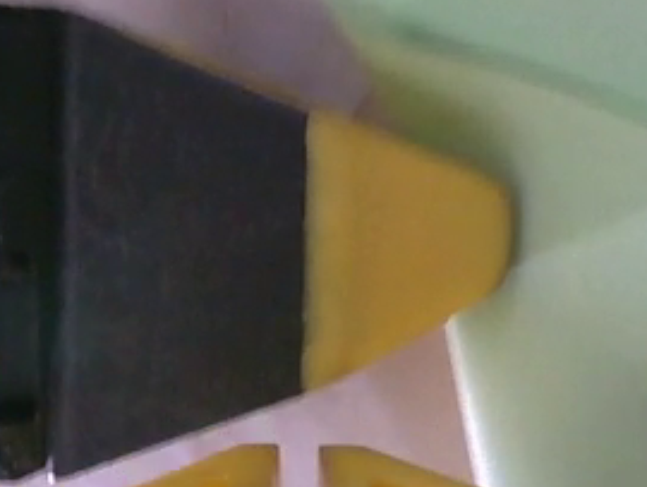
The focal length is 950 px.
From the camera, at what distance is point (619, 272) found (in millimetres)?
135

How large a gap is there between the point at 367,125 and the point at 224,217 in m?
0.051

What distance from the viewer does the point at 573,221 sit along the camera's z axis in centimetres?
13.8

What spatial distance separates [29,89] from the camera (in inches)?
4.72

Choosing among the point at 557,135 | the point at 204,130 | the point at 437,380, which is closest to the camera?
the point at 204,130

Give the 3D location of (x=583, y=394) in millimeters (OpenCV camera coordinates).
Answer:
(38, 22, 141)

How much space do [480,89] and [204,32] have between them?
0.216ft

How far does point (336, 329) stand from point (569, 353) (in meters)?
0.041

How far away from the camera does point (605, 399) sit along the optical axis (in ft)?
0.457

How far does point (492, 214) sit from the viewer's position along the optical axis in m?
0.138

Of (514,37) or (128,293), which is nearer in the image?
(128,293)

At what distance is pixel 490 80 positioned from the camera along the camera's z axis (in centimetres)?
14.4

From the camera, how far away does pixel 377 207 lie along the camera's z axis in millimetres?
122

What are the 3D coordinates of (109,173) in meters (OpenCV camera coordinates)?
(-0.027, -0.009, 0.117)

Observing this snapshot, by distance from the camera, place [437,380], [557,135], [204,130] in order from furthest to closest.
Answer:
1. [437,380]
2. [557,135]
3. [204,130]

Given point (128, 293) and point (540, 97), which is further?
point (540, 97)

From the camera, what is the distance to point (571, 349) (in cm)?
14.2

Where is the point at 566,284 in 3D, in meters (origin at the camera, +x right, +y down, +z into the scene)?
(0.036, 0.006, 0.141)

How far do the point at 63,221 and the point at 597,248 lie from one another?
0.243ft

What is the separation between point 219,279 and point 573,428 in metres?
0.060

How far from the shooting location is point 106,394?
121 mm
